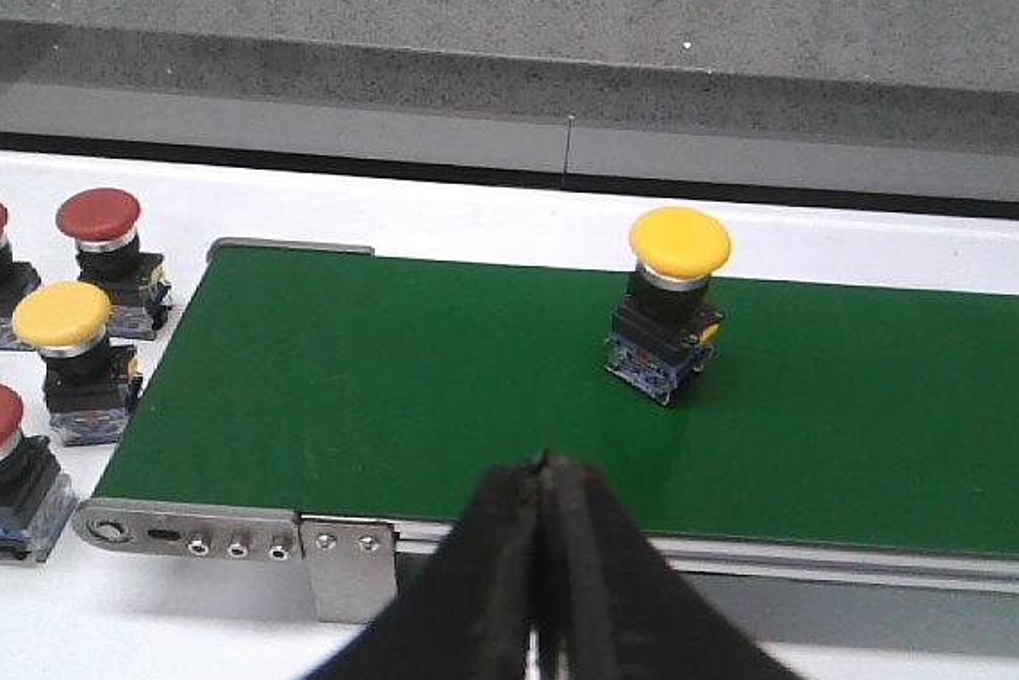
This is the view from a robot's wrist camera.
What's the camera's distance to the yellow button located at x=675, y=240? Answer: 32.9 centimeters
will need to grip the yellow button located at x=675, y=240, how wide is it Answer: 3.7 centimeters
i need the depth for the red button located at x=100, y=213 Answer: 42.6 centimeters
